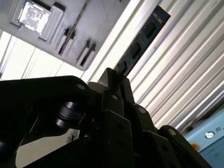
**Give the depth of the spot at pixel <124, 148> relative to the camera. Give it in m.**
~0.080 meters

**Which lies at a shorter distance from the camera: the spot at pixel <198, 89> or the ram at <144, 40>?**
The ram at <144, 40>

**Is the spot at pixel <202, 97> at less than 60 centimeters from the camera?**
Yep

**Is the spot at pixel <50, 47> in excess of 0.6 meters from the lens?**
Nope

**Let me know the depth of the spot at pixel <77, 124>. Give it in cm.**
~10.8 centimeters

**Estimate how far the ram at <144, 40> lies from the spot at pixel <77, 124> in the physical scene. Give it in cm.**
~7.0 centimeters

